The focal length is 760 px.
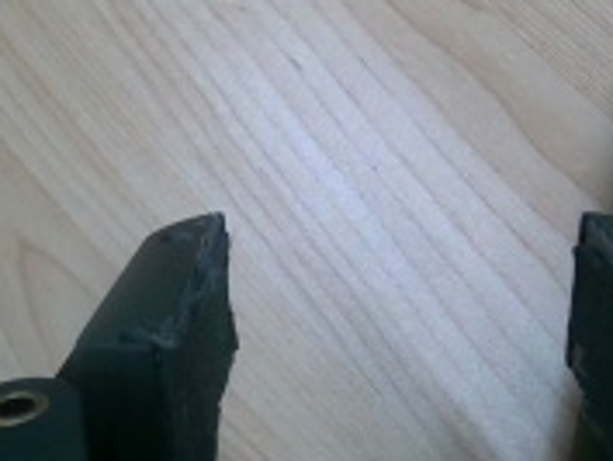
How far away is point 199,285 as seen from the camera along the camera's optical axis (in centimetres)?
8.4

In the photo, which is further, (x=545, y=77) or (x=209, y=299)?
(x=545, y=77)

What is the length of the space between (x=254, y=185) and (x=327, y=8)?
55mm

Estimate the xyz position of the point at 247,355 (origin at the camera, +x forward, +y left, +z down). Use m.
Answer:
(0.167, 0.013, 0.027)

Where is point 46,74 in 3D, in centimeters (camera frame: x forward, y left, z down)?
(20.2, 6.8, -4.1)

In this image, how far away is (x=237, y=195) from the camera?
182 millimetres

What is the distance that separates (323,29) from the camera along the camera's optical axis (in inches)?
7.85

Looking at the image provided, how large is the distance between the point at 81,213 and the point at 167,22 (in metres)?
0.059

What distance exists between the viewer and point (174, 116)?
0.193 metres

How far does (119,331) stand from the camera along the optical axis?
0.240 feet

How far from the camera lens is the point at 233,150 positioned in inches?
7.38

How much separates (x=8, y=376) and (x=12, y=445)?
115 mm

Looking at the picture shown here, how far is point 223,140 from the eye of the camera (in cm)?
18.9

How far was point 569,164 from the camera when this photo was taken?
177mm

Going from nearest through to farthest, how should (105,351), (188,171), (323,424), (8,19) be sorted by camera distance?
(105,351), (323,424), (188,171), (8,19)

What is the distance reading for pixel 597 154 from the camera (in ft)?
0.582

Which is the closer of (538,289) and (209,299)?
(209,299)

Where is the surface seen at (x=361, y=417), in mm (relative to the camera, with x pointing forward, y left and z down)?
(158, -12, 39)

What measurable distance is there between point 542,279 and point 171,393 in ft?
0.378

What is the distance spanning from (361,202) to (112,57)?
0.079 m

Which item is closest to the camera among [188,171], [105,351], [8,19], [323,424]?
[105,351]

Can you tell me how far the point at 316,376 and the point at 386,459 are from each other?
0.023 m

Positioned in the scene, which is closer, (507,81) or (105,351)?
(105,351)
